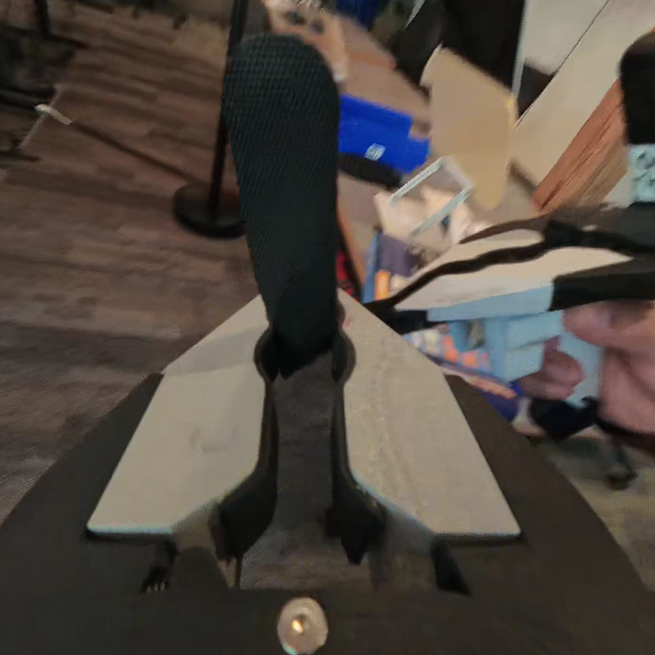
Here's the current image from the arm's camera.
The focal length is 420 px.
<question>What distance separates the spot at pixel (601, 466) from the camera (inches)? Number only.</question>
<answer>67.6</answer>
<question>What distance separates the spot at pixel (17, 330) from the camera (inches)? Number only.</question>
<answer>50.7</answer>
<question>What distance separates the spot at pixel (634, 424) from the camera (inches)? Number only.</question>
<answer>9.6</answer>
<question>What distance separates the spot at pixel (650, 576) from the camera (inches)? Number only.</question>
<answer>56.3</answer>
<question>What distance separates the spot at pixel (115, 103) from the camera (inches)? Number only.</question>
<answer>102.8</answer>
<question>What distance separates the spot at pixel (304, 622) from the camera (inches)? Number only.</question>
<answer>2.0</answer>
